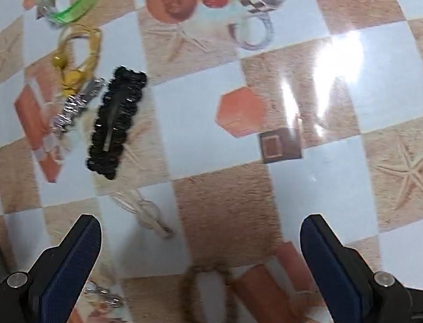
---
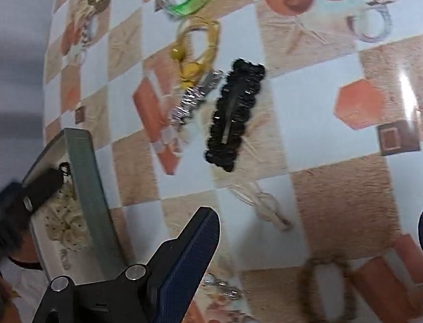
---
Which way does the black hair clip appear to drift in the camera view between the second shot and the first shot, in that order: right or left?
left

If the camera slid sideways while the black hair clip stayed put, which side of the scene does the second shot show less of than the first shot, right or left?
right

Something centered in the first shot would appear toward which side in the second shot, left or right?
right

